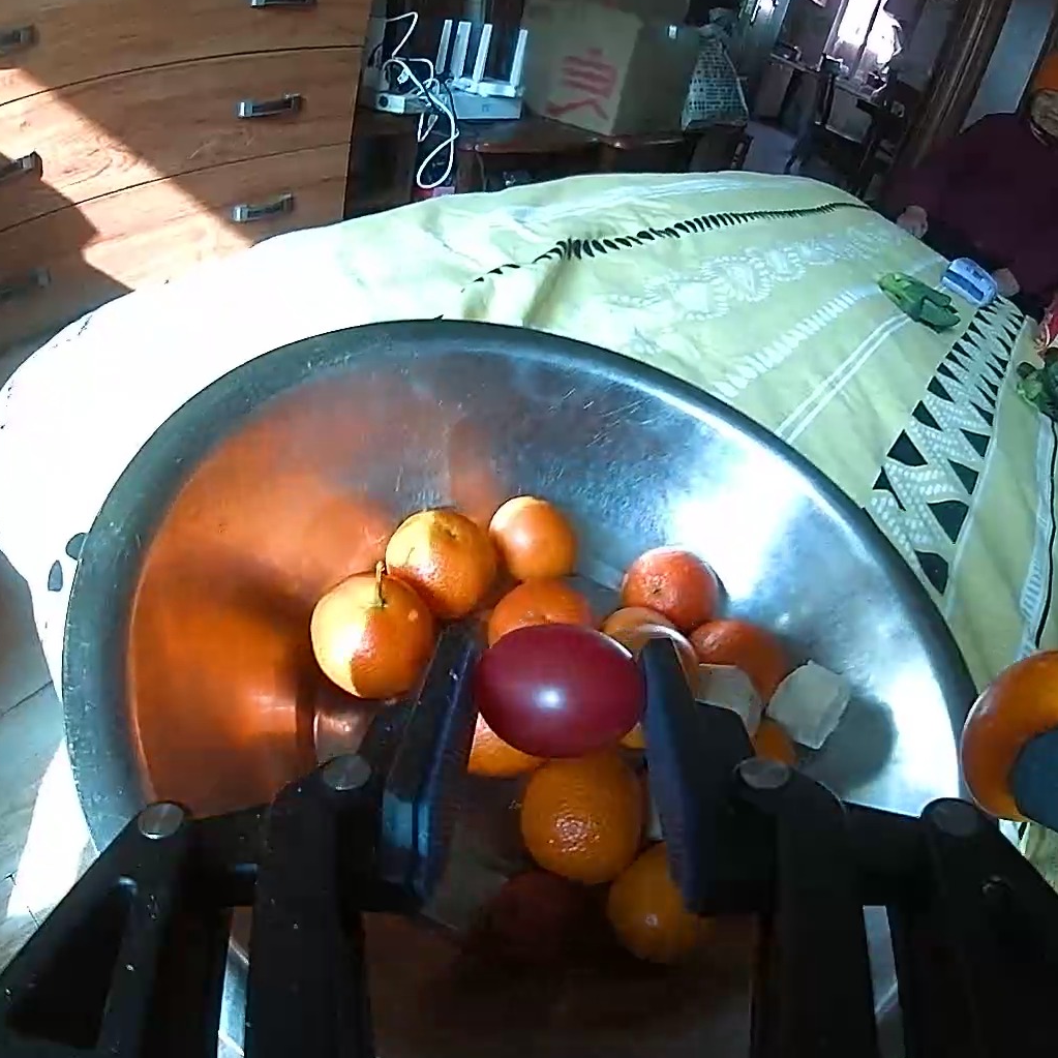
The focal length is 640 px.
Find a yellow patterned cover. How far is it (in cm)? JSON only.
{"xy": [774, 290], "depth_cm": 57.4}
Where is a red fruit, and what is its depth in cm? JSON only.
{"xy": [557, 691], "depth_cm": 9.4}
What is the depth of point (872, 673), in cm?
22.6
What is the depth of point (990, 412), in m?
0.55
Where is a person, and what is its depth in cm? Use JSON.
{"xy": [1023, 186], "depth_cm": 112.0}
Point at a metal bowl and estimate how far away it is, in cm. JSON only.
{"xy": [670, 447], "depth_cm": 27.8}
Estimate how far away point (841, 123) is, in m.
3.63
